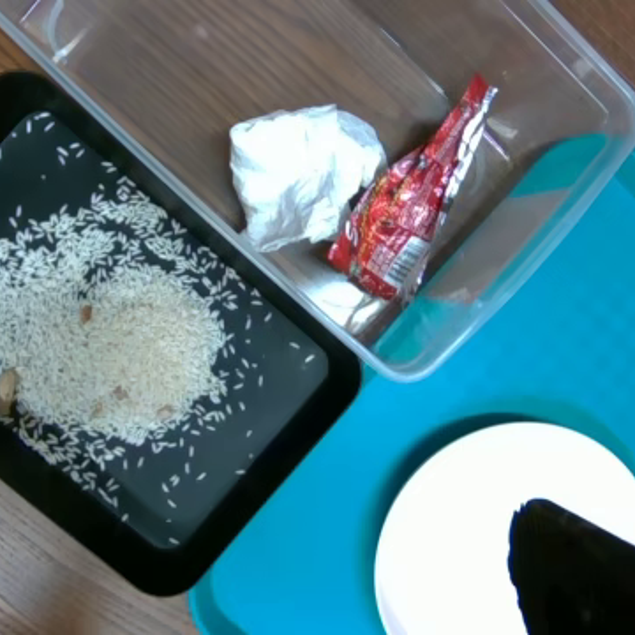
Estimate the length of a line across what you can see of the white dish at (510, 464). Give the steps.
Physical size: about 18.3 cm
Edges: (378, 602), (620, 460)
Size in pixels = sqrt((620 - 378)^2 + (602 - 460)^2) = 281 px
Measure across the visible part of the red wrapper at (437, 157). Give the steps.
Physical size: about 13.5 cm
Edges: (363, 288), (483, 78)
Size in pixels = sqrt((483 - 363)^2 + (288 - 78)^2) = 242 px
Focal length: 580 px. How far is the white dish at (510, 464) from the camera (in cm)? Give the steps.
Distance from the camera = focal length * physical size / size in pixels = 580 * 18.3 / 281 = 37.8 cm
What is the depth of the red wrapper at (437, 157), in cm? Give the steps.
Distance from the camera = focal length * physical size / size in pixels = 580 * 13.5 / 242 = 32.4 cm
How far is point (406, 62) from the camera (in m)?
0.365
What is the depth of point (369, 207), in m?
0.335
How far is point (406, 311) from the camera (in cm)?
35.5
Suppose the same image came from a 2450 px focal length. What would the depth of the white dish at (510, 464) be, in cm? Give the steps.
Distance from the camera = focal length * physical size / size in pixels = 2450 * 18.3 / 281 = 159.6 cm
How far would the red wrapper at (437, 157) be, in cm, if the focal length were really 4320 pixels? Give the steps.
Distance from the camera = focal length * physical size / size in pixels = 4320 * 13.5 / 242 = 241.0 cm
